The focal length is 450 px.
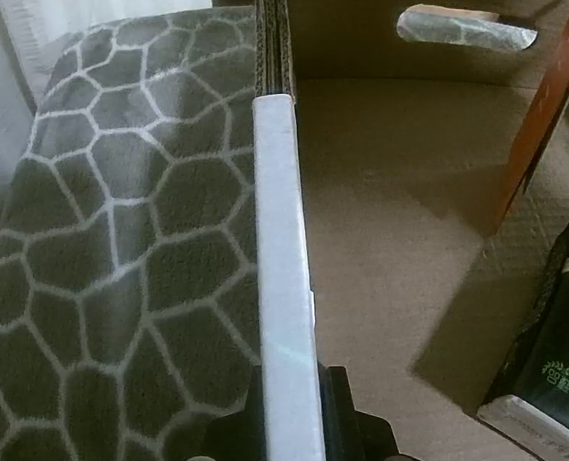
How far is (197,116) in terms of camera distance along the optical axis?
183 millimetres

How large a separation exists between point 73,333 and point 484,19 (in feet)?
0.685

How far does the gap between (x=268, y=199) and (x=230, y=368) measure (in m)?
0.066

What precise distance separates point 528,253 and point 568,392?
0.209 feet

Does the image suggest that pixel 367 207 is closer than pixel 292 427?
No

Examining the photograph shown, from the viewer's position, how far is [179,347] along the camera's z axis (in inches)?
5.32

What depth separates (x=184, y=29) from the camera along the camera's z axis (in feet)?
0.704

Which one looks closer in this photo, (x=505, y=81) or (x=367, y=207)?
(x=367, y=207)

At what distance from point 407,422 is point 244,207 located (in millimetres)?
91

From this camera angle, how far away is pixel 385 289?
5.53 inches

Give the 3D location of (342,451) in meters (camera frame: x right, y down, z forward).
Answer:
(0.010, 0.040, 0.074)

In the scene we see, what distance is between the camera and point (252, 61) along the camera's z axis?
0.200 meters

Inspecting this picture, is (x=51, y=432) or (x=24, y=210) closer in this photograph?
(x=51, y=432)

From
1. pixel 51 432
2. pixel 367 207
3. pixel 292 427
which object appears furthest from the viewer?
pixel 367 207

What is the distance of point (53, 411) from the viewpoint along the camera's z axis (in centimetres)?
12.3

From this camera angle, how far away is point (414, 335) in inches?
5.23

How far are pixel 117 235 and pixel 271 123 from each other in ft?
0.278

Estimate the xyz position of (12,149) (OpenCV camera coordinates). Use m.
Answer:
(-0.189, -0.060, 0.269)

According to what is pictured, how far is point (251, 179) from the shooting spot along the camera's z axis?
0.547 feet

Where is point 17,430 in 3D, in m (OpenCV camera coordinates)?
(-0.089, 0.064, 0.119)

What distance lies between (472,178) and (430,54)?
0.061 meters

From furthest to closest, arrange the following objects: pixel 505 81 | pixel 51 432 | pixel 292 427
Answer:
pixel 505 81 > pixel 51 432 > pixel 292 427

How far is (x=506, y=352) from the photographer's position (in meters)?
0.129
